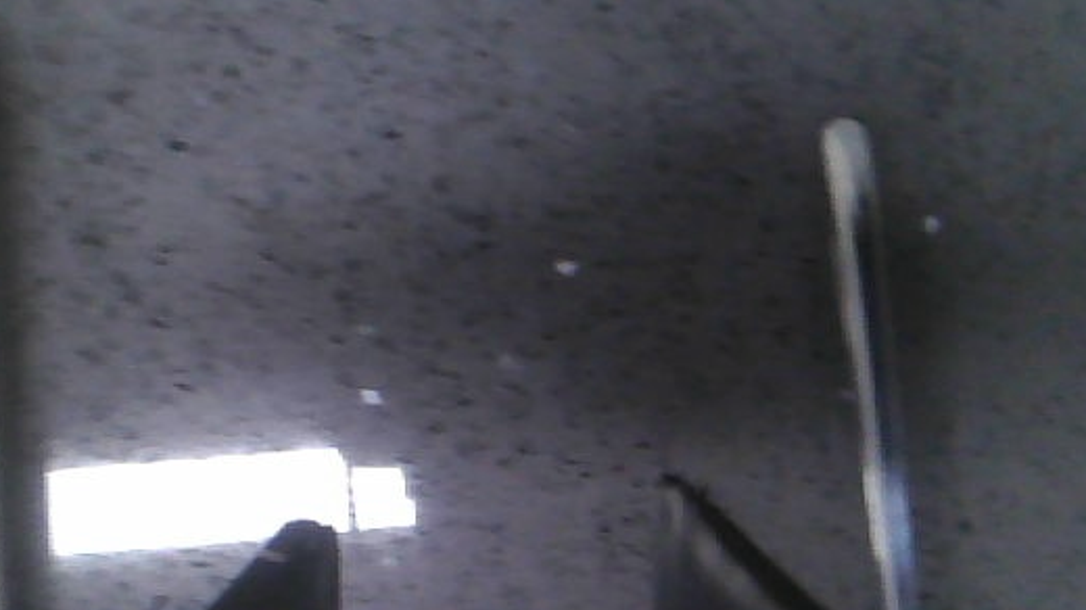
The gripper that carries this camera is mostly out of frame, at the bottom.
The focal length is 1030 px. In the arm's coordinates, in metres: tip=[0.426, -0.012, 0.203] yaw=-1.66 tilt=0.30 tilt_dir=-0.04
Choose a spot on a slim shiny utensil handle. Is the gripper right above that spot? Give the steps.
Slim shiny utensil handle: pixel (851, 174)
Where the gripper would land: (512, 443)
Gap right in the picture ≈ 0.067 m
Gap up in the picture ≈ 0.051 m
Picture right, in the arm's axes = (cos(yaw), sin(yaw)) = (cos(-1.66), sin(-1.66)) = (-0.089, -0.996)
Picture up, in the arm's axes = (-sin(yaw), cos(yaw)) = (0.996, -0.089)
Move = gap right × picture right + gap up × picture up = 0.067 × (-0.089, -0.996) + 0.051 × (0.996, -0.089) = (0.045, -0.071) m
Target = tip + move = (0.426, -0.012) + (0.045, -0.071) = (0.471, -0.083) m
Distance to move = √(0.045² + (-0.071)²) = 0.084 m
Lined up (within 0.02 m)? 0.084 ≥ 0.02, so no
